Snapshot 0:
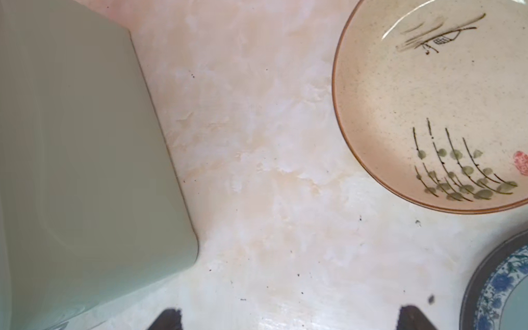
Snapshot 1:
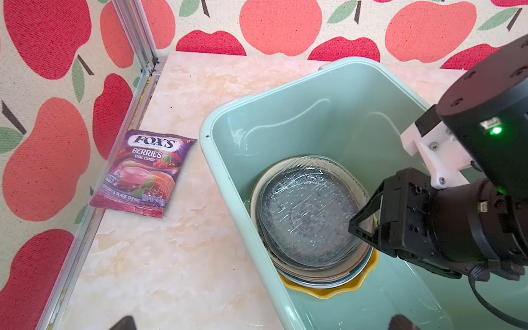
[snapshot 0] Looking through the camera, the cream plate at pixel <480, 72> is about 24.2cm away.
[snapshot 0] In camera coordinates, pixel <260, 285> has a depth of 34.2cm.
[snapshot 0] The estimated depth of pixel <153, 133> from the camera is 40.2cm.
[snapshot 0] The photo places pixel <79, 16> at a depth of 38.6cm.
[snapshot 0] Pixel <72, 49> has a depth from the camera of 35.2cm.
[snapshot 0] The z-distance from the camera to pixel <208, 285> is 37.6cm.
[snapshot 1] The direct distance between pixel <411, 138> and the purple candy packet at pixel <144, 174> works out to 39.4cm.
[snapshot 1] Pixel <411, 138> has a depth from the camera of 25.4cm.
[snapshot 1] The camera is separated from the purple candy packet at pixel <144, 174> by 43.6cm.
